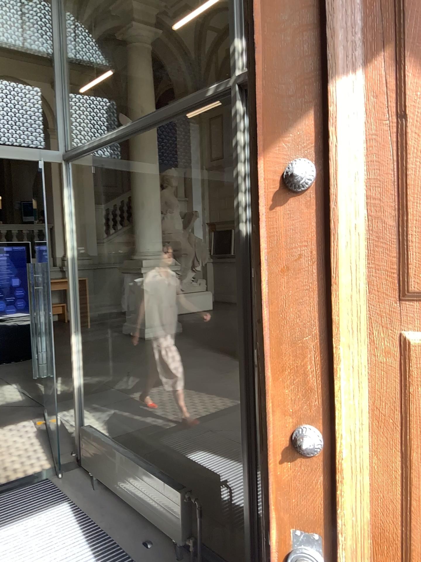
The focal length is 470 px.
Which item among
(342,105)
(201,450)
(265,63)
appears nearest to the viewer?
(342,105)

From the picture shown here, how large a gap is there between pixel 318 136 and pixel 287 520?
0.77m

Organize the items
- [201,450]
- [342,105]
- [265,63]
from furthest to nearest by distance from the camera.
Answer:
[201,450], [265,63], [342,105]

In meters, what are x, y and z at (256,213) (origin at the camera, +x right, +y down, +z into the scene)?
(0.10, -0.13, 0.97)

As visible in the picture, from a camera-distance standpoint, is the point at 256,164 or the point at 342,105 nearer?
the point at 342,105

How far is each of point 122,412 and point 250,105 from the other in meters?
4.08

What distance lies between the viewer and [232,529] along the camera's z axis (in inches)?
105

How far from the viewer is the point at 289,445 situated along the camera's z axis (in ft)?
3.11

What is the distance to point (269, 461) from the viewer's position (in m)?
0.98

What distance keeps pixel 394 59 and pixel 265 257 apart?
1.37 feet

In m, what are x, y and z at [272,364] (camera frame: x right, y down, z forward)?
(0.13, 0.18, 0.95)

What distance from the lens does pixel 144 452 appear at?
297cm

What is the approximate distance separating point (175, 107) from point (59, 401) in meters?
3.69

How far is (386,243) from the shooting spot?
848 mm

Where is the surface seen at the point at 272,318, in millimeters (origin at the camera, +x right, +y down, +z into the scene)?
(125, 87, 938)

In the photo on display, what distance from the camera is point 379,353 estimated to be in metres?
0.87

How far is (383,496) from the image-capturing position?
0.89 meters

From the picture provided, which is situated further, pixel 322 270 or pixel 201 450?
pixel 201 450

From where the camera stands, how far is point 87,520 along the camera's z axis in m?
2.82

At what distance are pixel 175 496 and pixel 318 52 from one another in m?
2.27

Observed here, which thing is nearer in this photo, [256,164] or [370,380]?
[370,380]

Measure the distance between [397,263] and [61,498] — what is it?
3.00m

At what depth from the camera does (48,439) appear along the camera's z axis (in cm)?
404
